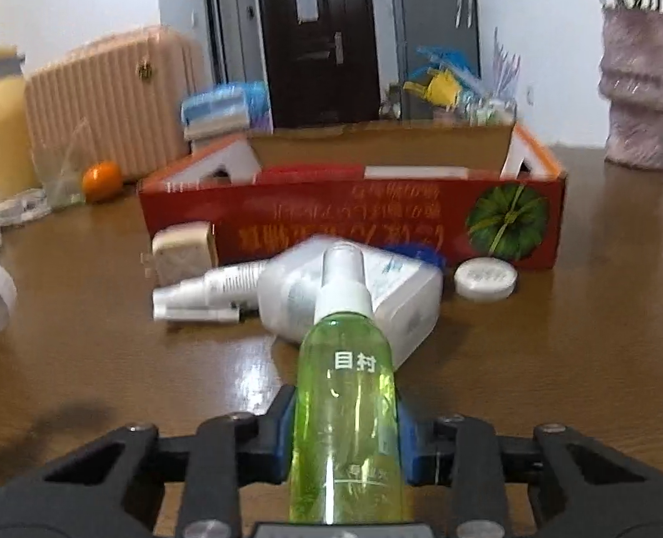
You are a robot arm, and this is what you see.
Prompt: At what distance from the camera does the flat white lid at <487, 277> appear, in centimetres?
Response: approx. 29.1 centimetres

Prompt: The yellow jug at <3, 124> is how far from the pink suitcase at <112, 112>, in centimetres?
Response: approx. 26.0 centimetres

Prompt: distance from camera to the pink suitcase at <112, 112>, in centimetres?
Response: approx. 63.0 centimetres

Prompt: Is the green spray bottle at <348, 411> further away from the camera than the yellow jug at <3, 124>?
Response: no

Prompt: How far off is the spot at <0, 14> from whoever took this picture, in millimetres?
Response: approx. 2419 millimetres

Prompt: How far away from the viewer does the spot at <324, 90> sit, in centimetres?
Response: approx. 467.4 centimetres

